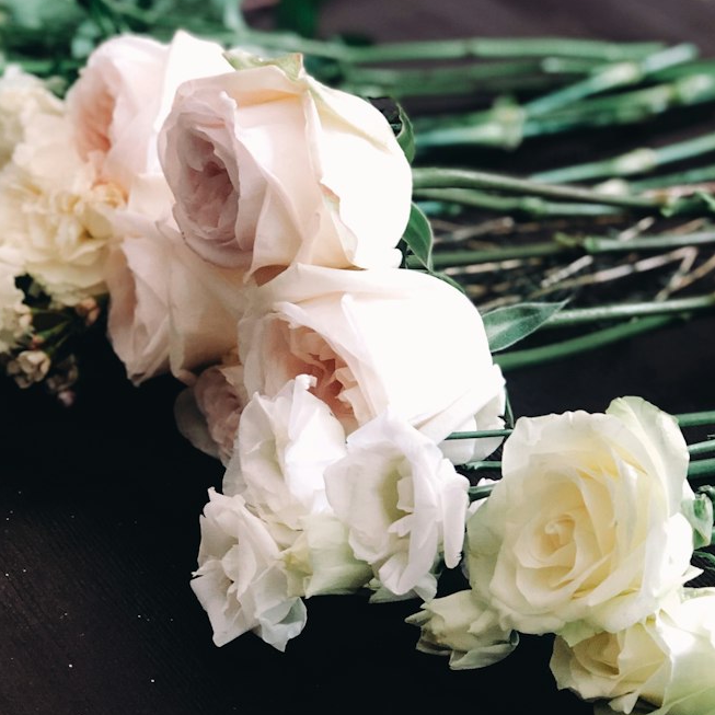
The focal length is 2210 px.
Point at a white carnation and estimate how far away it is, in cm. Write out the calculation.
Location: (53, 211)
Opposite edges: (27, 118), (77, 302)
Size in the image = sqrt((77 - 27)^2 + (302 - 118)^2) = 191 px
Real size ≈ 6.9 cm
Distance = focal length * real size / size in the image = 2210 * 6.9 / 191 = 79.8 cm
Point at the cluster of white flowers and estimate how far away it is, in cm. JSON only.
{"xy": [283, 348], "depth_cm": 71.3}
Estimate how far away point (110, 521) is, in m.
0.78
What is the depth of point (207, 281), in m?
0.74
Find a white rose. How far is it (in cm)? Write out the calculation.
Location: (373, 348)
Opposite edges: (248, 313), (502, 383)
Size in the image = sqrt((502 - 248)^2 + (383 - 313)^2) = 263 px
Real size ≈ 8.3 cm
Distance = focal length * real size / size in the image = 2210 * 8.3 / 263 = 69.7 cm
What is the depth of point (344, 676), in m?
0.72
